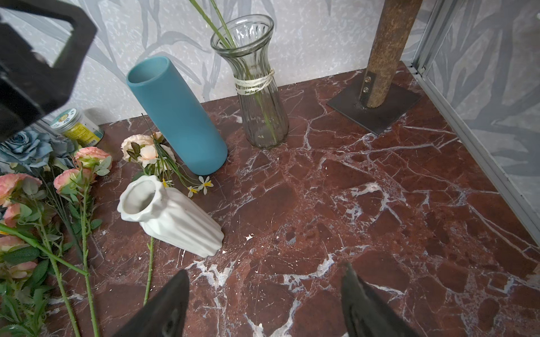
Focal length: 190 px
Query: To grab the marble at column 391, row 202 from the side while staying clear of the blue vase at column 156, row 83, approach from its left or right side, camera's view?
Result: Right.
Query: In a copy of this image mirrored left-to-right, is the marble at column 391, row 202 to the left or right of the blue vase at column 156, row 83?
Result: Left.
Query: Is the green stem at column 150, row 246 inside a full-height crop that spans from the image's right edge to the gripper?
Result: No.
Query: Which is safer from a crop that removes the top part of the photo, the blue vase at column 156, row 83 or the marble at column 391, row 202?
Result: The marble.
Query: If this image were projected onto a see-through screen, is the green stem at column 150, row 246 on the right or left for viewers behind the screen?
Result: Right.
